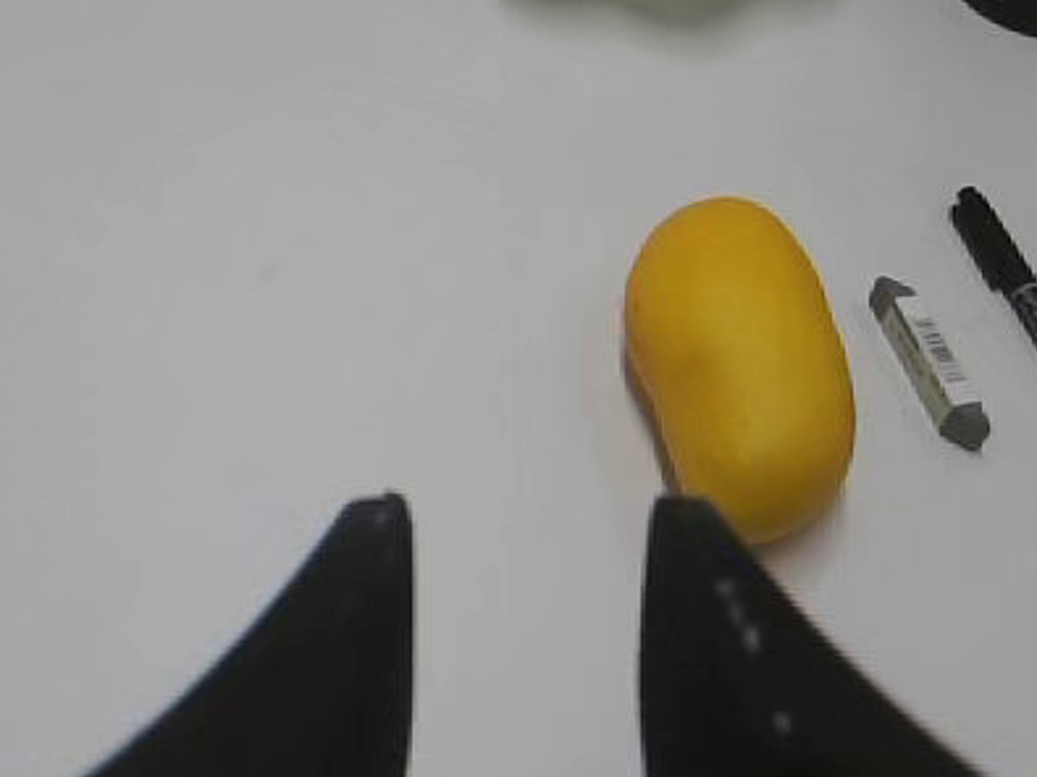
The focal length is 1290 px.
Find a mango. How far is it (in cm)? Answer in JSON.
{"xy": [741, 360], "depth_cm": 37.6}
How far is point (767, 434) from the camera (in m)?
0.365
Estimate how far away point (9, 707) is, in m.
0.344
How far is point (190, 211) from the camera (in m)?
0.464
